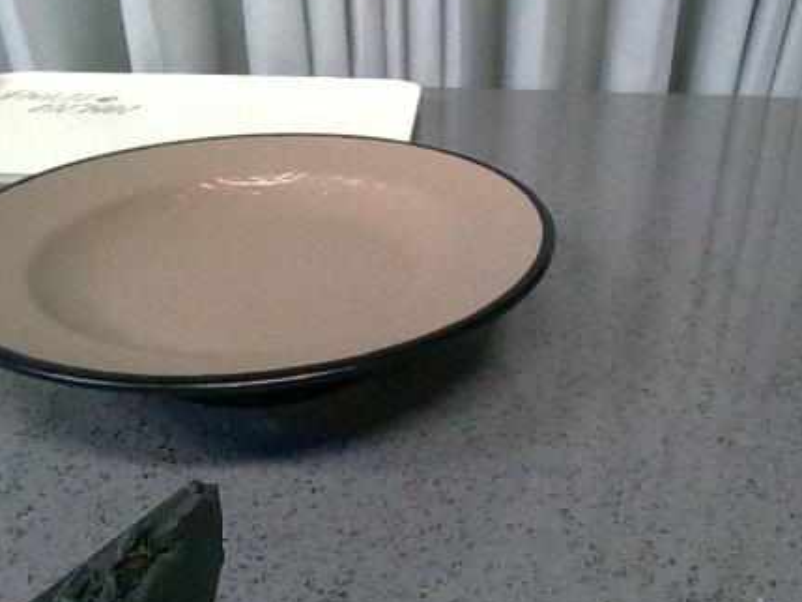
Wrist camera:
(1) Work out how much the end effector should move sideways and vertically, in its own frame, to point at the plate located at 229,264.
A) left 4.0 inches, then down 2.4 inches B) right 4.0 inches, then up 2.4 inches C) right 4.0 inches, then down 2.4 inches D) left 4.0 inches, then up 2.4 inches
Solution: A
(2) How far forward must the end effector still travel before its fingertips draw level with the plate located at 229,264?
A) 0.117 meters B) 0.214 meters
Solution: B
